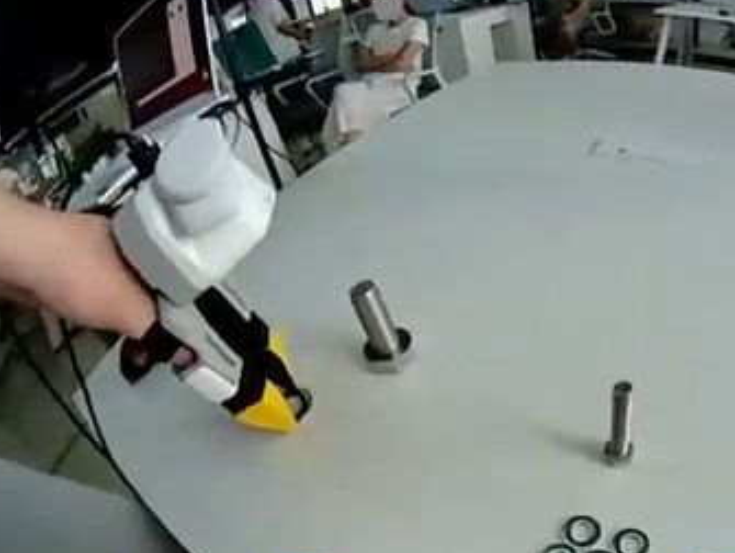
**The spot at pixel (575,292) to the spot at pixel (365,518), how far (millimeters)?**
222 millimeters

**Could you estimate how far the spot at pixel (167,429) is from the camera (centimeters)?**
37.5 centimeters

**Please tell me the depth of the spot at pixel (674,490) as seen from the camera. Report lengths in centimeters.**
17.8 centimeters

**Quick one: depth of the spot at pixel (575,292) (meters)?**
0.323 meters

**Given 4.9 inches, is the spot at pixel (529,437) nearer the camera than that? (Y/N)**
N

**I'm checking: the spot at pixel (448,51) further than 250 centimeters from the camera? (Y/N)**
Y

